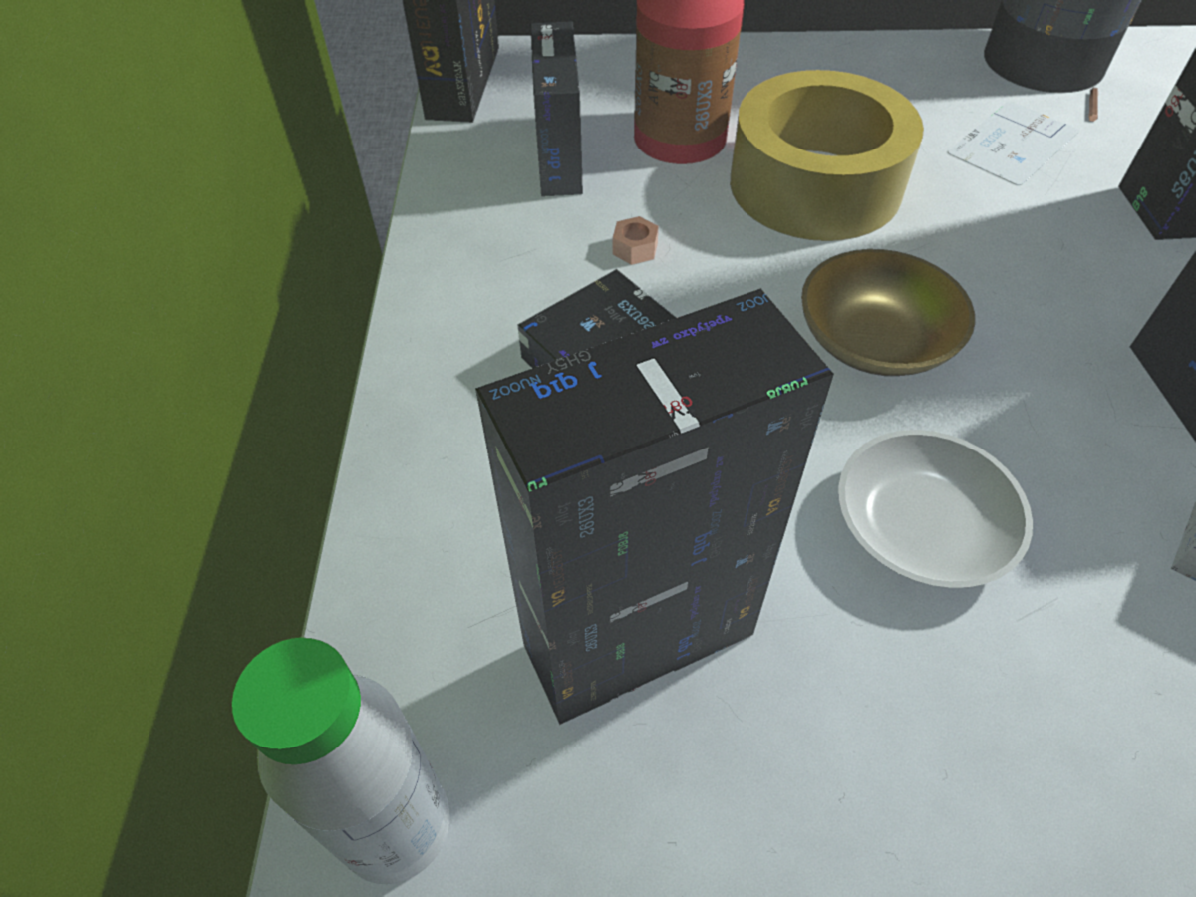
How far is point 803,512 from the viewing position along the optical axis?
0.415 meters

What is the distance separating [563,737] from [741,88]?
19.34 inches

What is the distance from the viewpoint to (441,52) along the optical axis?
1.884 ft

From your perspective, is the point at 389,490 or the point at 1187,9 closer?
the point at 389,490

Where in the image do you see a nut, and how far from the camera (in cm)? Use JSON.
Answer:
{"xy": [635, 240], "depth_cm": 51.5}

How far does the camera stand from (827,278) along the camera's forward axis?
487mm

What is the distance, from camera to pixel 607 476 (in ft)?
0.753

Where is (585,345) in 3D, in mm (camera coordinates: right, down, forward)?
(-6, -53, 446)

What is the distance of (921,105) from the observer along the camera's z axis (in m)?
0.622

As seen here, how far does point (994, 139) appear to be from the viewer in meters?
0.595

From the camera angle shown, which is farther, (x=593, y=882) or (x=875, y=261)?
(x=875, y=261)

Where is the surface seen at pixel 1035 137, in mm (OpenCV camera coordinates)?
(300, -214, 595)

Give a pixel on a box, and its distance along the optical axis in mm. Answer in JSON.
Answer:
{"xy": [650, 492], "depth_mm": 246}

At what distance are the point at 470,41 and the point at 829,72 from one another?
0.240 meters

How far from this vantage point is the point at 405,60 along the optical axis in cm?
234.7

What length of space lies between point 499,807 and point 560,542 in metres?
0.147

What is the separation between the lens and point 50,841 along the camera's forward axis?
1.119 ft

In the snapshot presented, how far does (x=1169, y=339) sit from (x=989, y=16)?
1.578ft

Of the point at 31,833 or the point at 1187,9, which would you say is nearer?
the point at 31,833
